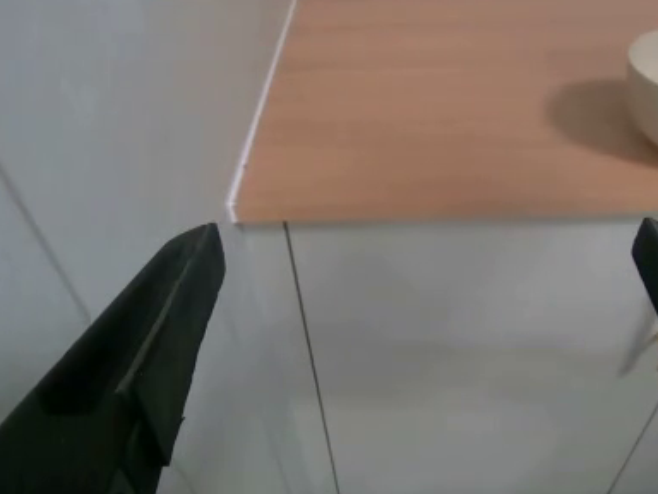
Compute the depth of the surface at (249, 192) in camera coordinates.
40.2 cm
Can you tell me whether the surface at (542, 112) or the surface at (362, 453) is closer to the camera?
the surface at (542, 112)
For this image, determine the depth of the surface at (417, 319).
46.1 cm
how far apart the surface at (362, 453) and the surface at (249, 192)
36.4 cm
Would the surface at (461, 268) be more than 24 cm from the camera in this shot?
yes
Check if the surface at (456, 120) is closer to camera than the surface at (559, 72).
yes
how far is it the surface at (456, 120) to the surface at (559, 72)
14.7 cm
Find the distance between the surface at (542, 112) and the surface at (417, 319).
20.1 cm
